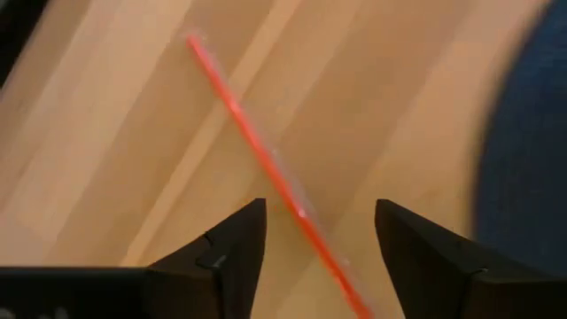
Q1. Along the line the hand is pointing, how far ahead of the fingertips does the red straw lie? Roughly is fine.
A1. ~0.06 meters

